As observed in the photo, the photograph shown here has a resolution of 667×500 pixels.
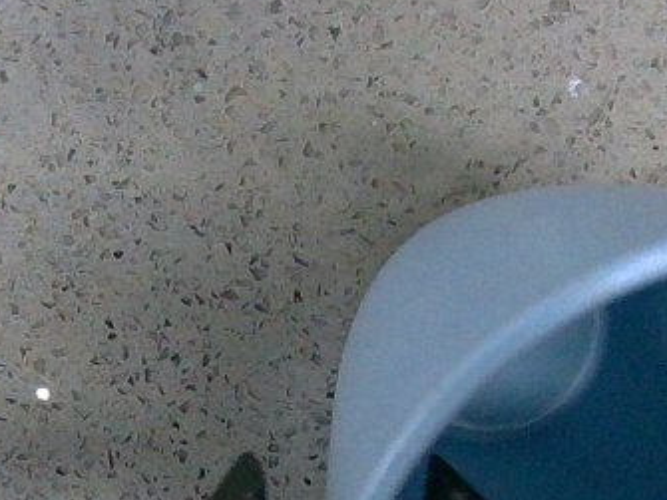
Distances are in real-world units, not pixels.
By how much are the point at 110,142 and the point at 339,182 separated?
0.05 m

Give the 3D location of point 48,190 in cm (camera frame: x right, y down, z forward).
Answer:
(-6.1, -1.3, 16.6)

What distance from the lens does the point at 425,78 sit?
0.18 m

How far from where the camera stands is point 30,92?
0.17 meters

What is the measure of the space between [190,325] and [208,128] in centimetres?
4.3

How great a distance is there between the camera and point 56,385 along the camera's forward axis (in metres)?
0.16

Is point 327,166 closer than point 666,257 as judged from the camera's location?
No

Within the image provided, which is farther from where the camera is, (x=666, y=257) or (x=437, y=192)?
(x=437, y=192)

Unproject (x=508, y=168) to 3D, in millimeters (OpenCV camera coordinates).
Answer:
(38, -17, 181)

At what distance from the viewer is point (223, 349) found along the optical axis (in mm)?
167

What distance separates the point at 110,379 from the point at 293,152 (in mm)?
62

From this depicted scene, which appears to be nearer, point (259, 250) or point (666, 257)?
point (666, 257)

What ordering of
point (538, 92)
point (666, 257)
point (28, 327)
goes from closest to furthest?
point (666, 257)
point (28, 327)
point (538, 92)

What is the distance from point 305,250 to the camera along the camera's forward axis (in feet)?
0.57

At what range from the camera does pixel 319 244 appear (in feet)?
0.57

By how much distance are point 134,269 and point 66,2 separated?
60 millimetres

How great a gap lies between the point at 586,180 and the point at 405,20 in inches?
2.09

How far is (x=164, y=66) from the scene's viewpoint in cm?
17.4

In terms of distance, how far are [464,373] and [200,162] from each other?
4.46 inches

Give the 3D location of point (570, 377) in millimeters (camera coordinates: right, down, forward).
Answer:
(50, 28, 173)

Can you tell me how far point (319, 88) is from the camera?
178mm

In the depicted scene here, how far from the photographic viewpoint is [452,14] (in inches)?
7.25

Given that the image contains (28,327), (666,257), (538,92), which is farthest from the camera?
(538,92)
